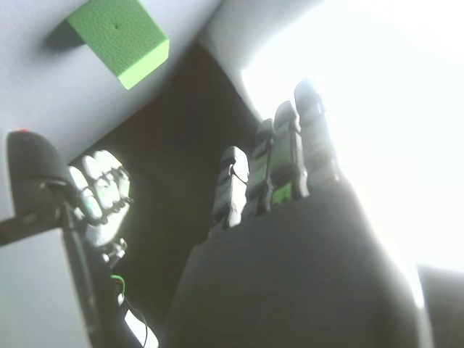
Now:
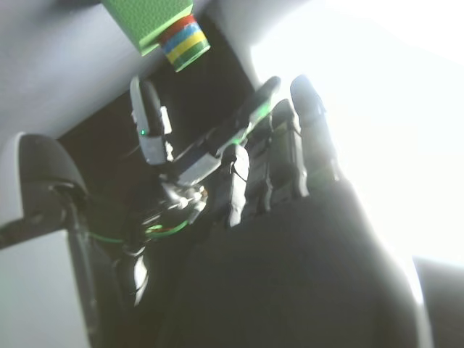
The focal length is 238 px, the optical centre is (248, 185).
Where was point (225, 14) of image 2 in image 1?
[215, 41]
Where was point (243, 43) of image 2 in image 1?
[234, 67]
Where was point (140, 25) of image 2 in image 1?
[118, 62]
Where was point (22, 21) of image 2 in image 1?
[10, 65]
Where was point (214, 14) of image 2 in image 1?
[205, 41]
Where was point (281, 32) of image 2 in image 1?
[268, 55]
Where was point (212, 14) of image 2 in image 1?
[204, 42]
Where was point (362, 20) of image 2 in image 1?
[344, 40]
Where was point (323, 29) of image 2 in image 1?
[307, 50]
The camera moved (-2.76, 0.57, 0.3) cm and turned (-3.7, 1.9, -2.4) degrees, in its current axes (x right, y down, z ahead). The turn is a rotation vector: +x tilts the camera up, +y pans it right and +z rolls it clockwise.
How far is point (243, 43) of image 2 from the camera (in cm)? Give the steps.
In image 1: (234, 67)
Lens distortion: small
Corrected for the turn = (234, 67) rotated by (3.7, -1.9, 2.4) degrees = (231, 46)
Disparity in x = 231 - 243 = -12 px
Pixels from centre = 231 - 248 = -17 px
Depth = (focal length * move right - pixels from centre * move ahead) / disparity = (238 * (-2.76) - (-17) * 0.3) / (-12) = (-656.88 - (-5.1)) / (-12) = -651.78 / (-12) = 54.3 cm
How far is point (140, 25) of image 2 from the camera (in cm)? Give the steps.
In image 1: (118, 62)
Lens distortion: small
Corrected for the turn = (118, 62) rotated by (3.7, -1.9, 2.4) degrees = (108, 33)
Disparity in x = 108 - 140 = -32 px
Pixels from centre = 108 - 248 = -140 px
Depth = (focal length * move right - pixels from centre * move ahead) / disparity = (238 * (-2.76) - (-140) * 0.3) / (-32) = (-656.88 - (-42)) / (-32) = -614.88 / (-32) = 19.2 cm
